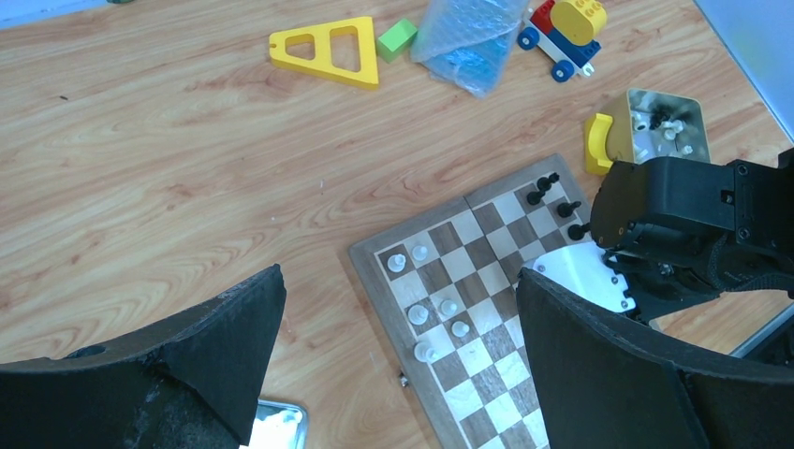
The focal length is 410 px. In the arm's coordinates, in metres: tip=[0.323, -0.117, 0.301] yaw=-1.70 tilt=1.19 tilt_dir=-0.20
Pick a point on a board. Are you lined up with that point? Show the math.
Board: at (483, 233)
Going straight down, the gripper lands at: (355, 323)
Gap right in the image ≈ 0.135 m
Gap up in the image ≈ 0.099 m
Image right, in the arm's axes = (cos(yaw), sin(yaw)) = (cos(-1.70), sin(-1.70)) = (-0.129, -0.992)
Image up, in the arm's axes = (-sin(yaw), cos(yaw)) = (0.992, -0.129)
Move = gap right × image right + gap up × image up = 0.135 × (-0.129, -0.992) + 0.099 × (0.992, -0.129) = (0.081, -0.147) m
New position = tip + move = (0.323, -0.117) + (0.081, -0.147) = (0.404, -0.264) m
Length of the move = √(0.081² + (-0.147)²) = 0.168 m
Lined up (within 0.02 m)? 0.168 ≥ 0.02, so no
